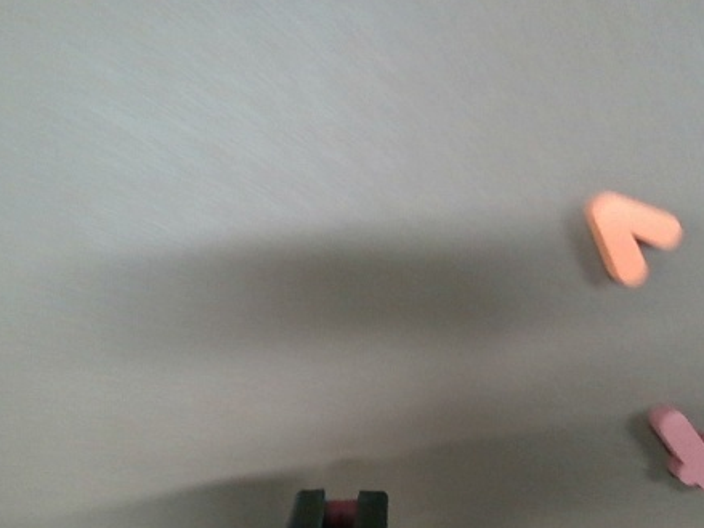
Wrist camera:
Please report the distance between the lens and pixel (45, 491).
Depth: 0.178 metres.
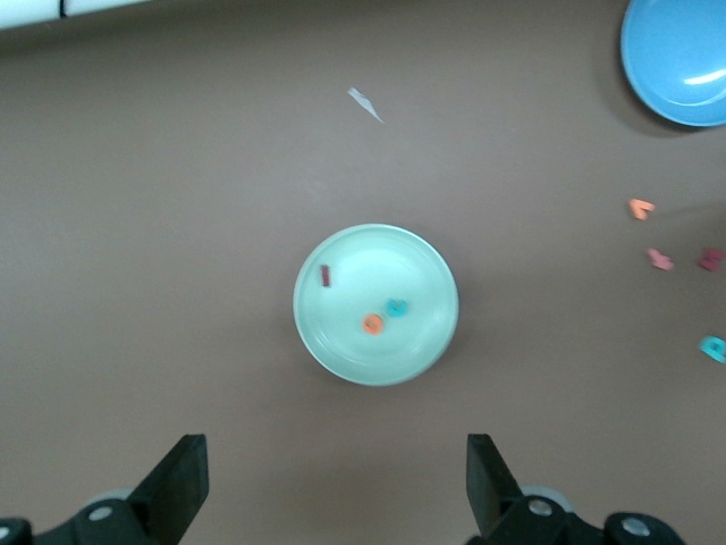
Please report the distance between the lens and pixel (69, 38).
Depth: 0.522 metres.
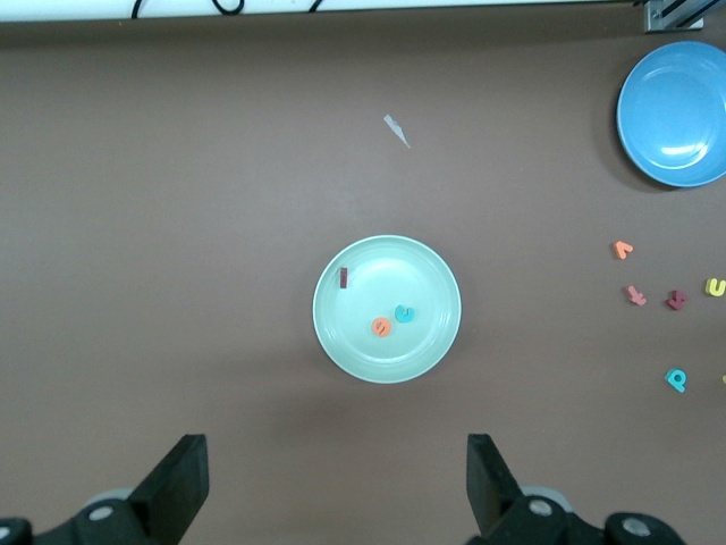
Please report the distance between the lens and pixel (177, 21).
Depth: 0.576 metres.
